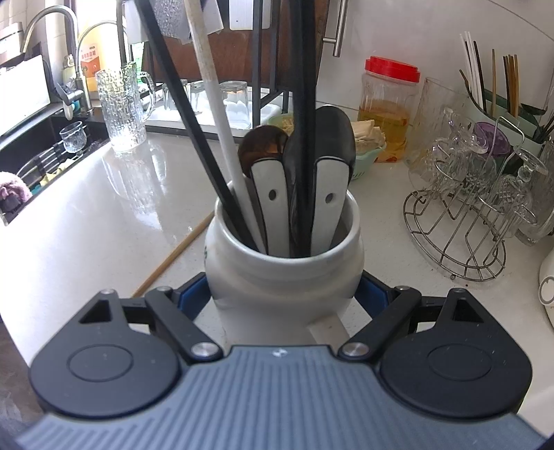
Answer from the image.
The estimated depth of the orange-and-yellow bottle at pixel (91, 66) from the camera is 0.555 meters.
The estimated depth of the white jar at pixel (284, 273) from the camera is 0.088 meters.
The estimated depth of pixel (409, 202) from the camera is 0.326 meters.
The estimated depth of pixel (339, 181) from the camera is 0.105 meters.
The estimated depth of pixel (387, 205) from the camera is 0.320 meters.
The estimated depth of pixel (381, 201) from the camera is 0.324 meters.
